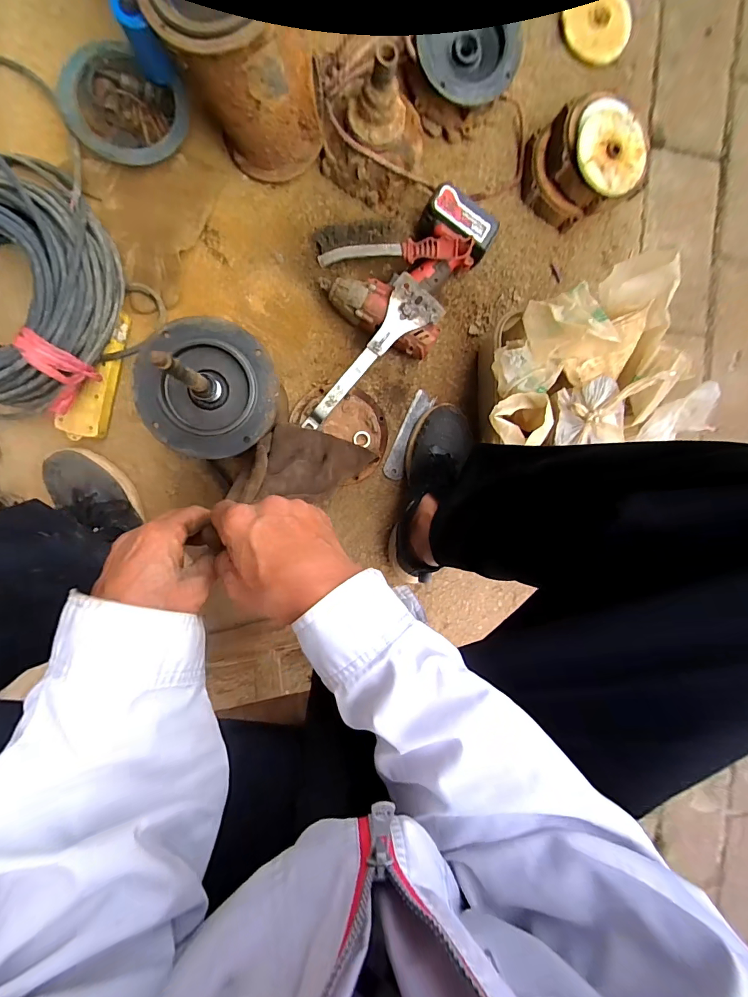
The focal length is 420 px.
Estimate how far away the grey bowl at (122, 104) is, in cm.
57.7
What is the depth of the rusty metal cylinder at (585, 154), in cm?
68.4
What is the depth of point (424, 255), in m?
0.603
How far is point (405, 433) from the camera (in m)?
0.697
